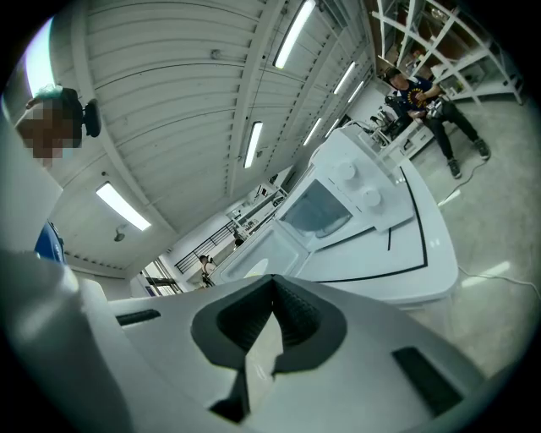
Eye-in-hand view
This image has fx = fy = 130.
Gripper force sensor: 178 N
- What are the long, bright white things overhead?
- Ceiling lights
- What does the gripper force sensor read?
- 178 N
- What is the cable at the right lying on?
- The floor
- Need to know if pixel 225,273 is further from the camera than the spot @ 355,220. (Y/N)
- Y.
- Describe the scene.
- A wide, tilted view shows a bright indoor space with a ribbed white ceiling and a smooth grey floor. A large white unit with a dark window-like panel is in the middle, and a person in dark clothes sits at the upper right. A gripper with dark jaws is in the foreground, and another person's blurred face is at the left.
